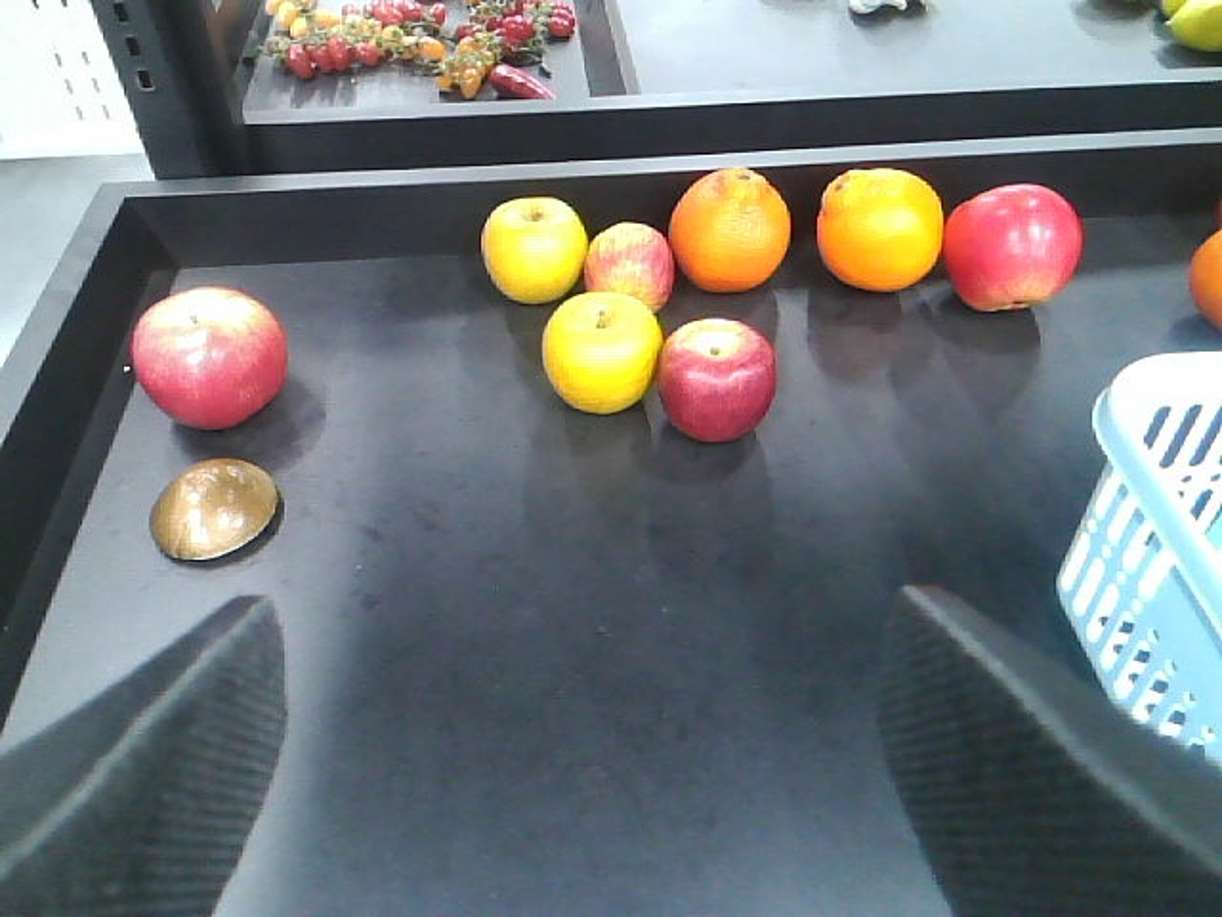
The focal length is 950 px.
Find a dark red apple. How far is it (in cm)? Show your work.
Position in the image: (715, 363)
Opposite edges: (716, 318), (716, 442)
Apparent size = 442 - 318 = 124 px
Actual size: about 8.1 cm
Depth = focal length * actual size / apparent size = 950 * 8.1 / 124 = 62.1 cm
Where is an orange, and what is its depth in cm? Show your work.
Position in the image: (728, 234)
Opposite edges: (685, 275), (773, 187)
Apparent size = sqrt((773 - 685)^2 + (275 - 187)^2) = 124 px
Actual size: about 9.0 cm
Depth = focal length * actual size / apparent size = 950 * 9.0 / 124 = 69.0 cm
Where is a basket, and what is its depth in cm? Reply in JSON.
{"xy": [1138, 583], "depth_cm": 44.2}
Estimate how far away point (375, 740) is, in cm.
47.9
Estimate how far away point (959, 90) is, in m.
0.839
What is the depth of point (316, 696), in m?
0.496
